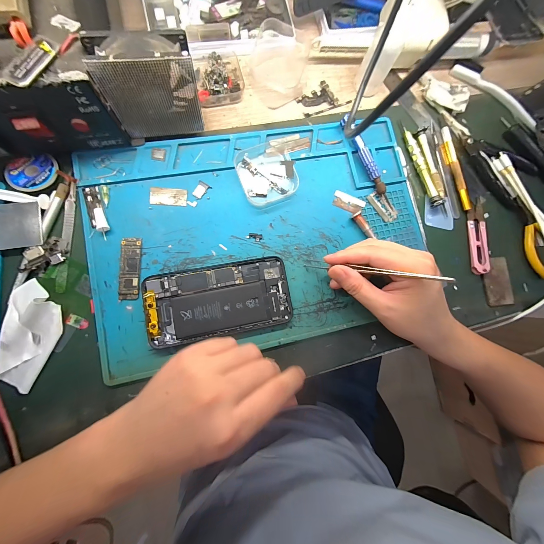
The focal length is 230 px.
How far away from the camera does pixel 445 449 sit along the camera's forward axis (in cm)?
99.4

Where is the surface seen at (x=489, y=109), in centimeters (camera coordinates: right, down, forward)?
(30.8, -23.1, 32.5)

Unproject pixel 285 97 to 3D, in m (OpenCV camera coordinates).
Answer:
(0.017, -0.222, 0.292)

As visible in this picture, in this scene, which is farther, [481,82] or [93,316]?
[481,82]

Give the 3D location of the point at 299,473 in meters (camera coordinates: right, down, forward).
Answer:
(0.033, 0.248, 0.282)

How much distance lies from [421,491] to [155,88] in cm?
84.8

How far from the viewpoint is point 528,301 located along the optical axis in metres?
0.29

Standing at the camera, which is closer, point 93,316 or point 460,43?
point 93,316

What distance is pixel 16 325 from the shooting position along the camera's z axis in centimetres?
21.4

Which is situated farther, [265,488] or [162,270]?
[265,488]

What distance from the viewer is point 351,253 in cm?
22.3

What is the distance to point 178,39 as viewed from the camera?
192 millimetres

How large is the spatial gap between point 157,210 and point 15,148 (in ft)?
0.42

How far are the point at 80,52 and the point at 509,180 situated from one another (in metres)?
0.47

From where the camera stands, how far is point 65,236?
23.6cm

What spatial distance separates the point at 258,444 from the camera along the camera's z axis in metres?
0.31

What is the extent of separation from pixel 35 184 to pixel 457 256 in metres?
0.48

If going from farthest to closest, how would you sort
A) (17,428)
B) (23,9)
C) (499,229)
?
(499,229) → (17,428) → (23,9)

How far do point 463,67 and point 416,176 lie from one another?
0.17 meters

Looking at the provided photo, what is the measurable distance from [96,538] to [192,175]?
1.27 metres

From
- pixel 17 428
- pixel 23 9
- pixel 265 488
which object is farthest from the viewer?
pixel 265 488

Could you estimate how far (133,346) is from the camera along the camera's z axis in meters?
0.23

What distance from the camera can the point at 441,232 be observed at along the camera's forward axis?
0.969 ft
